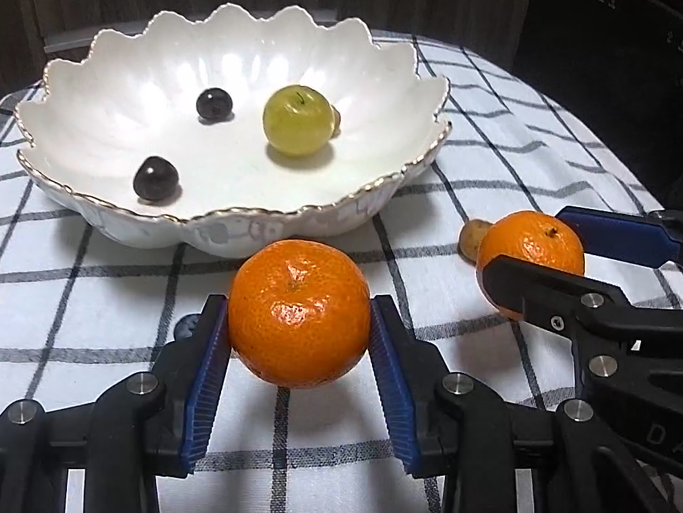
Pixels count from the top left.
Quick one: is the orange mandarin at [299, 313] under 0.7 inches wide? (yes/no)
No
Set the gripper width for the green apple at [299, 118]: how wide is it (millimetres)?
48 millimetres
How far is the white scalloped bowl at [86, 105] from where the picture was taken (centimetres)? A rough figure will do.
29 centimetres
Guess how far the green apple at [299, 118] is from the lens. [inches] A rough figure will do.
10 inches
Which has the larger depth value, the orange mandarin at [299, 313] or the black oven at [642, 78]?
The black oven
